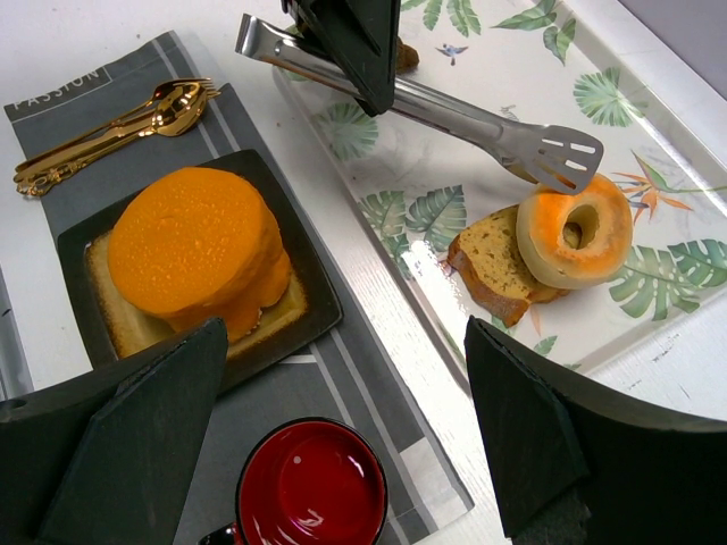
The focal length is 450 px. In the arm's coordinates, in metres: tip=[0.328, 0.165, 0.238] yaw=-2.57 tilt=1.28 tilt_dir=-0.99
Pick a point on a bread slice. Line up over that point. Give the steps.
Bread slice: pixel (489, 265)
Where the gripper would land: (360, 405)
Error right in the image ≈ 0.103 m
Error up in the image ≈ 0.108 m
Image right, in the arm's axes = (cos(yaw), sin(yaw)) = (cos(-2.57), sin(-2.57)) = (-0.841, -0.541)
Image up, in the arm's axes = (-sin(yaw), cos(yaw)) = (0.541, -0.841)
Move = error right × image right + error up × image up = 0.103 × (-0.841, -0.541) + 0.108 × (0.541, -0.841) = (-0.028, -0.147) m
Target = tip + move = (0.328, 0.165) + (-0.028, -0.147) = (0.300, 0.018) m
Length of the move = √((-0.028)² + (-0.147)²) = 0.150 m
Lined up to begin with (within 0.02 m)? 0.150 ≥ 0.02, so no
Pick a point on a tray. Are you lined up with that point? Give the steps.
Tray: pixel (670, 149)
Where the gripper would land: (360, 405)
Error right in the image ≈ 0.291 m
Error up in the image ≈ 0.235 m
Image right, in the arm's axes = (cos(yaw), sin(yaw)) = (cos(-2.57), sin(-2.57)) = (-0.841, -0.541)
Image up, in the arm's axes = (-sin(yaw), cos(yaw)) = (0.541, -0.841)
Move = error right × image right + error up × image up = 0.291 × (-0.841, -0.541) + 0.235 × (0.541, -0.841) = (-0.118, -0.355) m
Target = tip + move = (0.328, 0.165) + (-0.118, -0.355) = (0.210, -0.190) m
Length of the move = √((-0.118)² + (-0.355)²) = 0.374 m
Lined up (within 0.02 m)? 0.374 ≥ 0.02, so no
